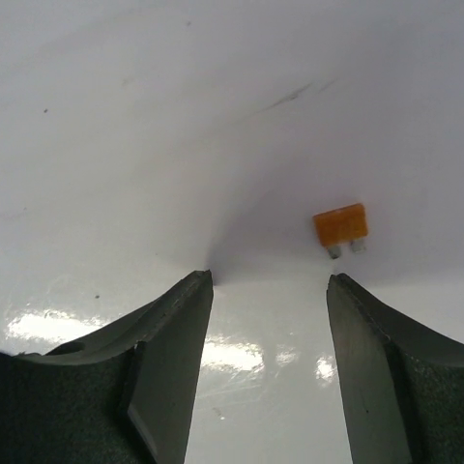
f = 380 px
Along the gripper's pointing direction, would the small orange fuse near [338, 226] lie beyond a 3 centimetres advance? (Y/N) N.
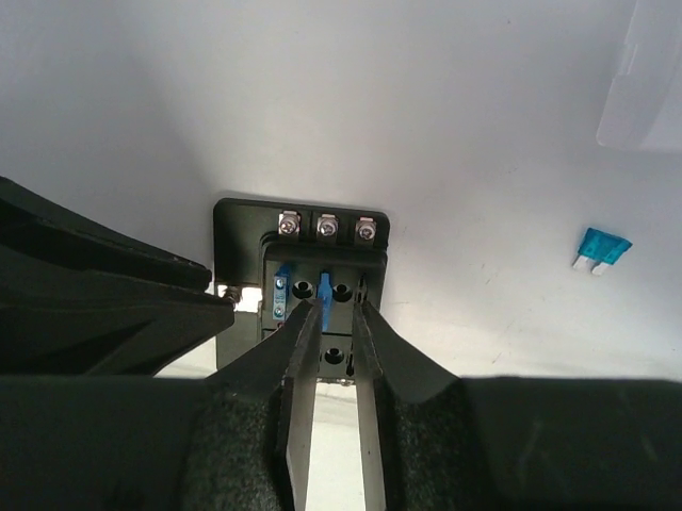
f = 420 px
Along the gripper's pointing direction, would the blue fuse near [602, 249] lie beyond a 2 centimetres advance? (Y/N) Y.
